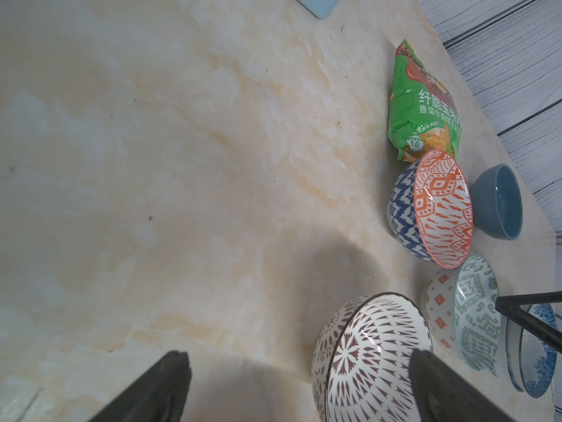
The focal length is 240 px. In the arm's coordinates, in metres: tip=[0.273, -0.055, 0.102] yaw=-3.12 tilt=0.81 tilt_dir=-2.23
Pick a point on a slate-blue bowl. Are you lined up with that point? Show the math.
Slate-blue bowl: pixel (495, 189)
Where the gripper would land if it went straight down: (220, 309)
Offset right in the image ≈ 0.386 m
Offset up in the image ≈ 0.123 m
Image right, in the arm's axes = (cos(yaw), sin(yaw)) = (cos(-3.12), sin(-3.12)) = (-1.000, -0.022)
Image up, in the arm's axes = (-sin(yaw), cos(yaw)) = (0.022, -1.000)
Move = offset right × image right + offset up × image up = 0.386 × (-1.000, -0.022) + 0.123 × (0.022, -1.000) = (-0.383, -0.131) m
Target = tip + move = (0.273, -0.055) + (-0.383, -0.131) = (-0.110, -0.186) m
Distance to move = √((-0.383)² + (-0.131)²) = 0.405 m
Lined up (within 0.02 m)? 0.405 ≥ 0.02, so no
